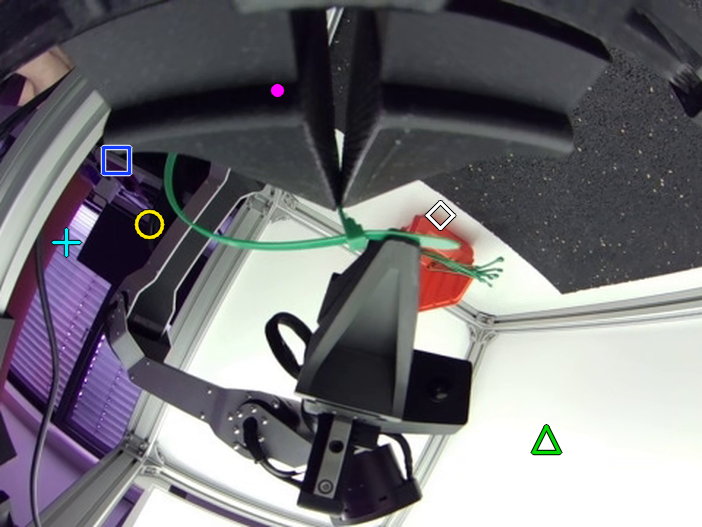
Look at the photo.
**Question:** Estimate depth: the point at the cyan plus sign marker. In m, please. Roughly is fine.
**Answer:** 2.00 meters

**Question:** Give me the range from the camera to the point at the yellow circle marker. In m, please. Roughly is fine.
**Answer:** 0.77 meters

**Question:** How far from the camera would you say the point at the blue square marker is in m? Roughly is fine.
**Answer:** 1.18 meters

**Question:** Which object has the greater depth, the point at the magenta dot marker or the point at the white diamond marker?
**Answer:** the point at the white diamond marker

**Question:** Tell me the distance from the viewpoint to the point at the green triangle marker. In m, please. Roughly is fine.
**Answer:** 0.55 meters

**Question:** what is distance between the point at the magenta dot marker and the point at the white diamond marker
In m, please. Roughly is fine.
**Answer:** 0.60 meters

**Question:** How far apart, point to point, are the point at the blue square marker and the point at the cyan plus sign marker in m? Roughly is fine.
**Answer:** 1.55 meters

